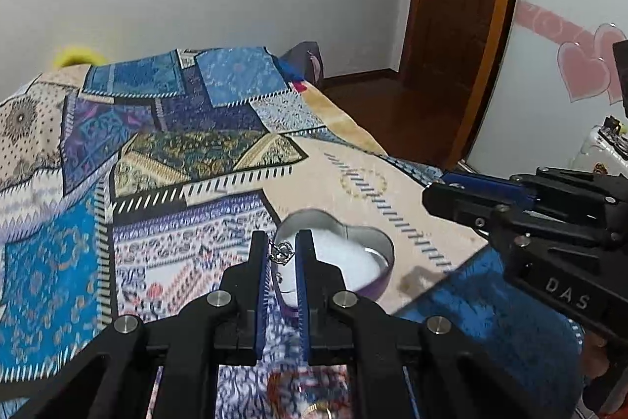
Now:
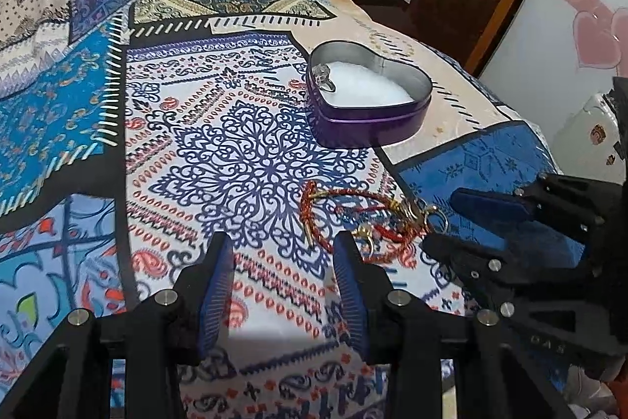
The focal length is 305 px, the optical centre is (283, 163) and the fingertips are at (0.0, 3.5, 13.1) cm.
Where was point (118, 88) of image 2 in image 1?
[109, 275]
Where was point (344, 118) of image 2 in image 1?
[302, 311]
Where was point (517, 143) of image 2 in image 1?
[492, 271]
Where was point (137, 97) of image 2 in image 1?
[125, 287]
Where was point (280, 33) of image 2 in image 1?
[252, 194]
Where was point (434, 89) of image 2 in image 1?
[403, 240]
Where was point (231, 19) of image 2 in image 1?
[203, 184]
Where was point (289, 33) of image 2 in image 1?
[261, 192]
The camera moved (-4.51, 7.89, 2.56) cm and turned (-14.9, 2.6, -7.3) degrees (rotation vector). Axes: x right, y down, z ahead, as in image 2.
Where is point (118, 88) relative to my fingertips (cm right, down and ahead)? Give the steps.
Same point in image 1: (109, 275)
Lens distortion: too large to triangulate
Estimated depth: about 21.1 cm
Right of the camera: about -13.1 cm
Down from the camera: about -5.9 cm
From the fingertips = (right, down, depth) - fingertips = (-13.1, -5.9, 21.1) - (0.0, 3.5, 13.1) = (-13.1, -9.4, 8.0) cm
Between the fingers? no
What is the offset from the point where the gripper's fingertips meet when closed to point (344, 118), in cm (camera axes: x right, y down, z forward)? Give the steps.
Same point in image 1: (302, 311)
Lens distortion: too large to triangulate
Estimated depth: about 19.0 cm
Right of the camera = (x - centre x) * depth / focal length = (344 - 283) * 19.0 / 305 = 3.8 cm
Down from the camera = (y - centre y) * depth / focal length = (118 - 163) * 19.0 / 305 = -2.8 cm
From the fingertips = (right, down, depth) - fingertips = (3.8, -2.8, 19.0) - (0.0, 3.5, 13.1) = (3.8, -6.3, 5.9) cm
Between the fingers? no
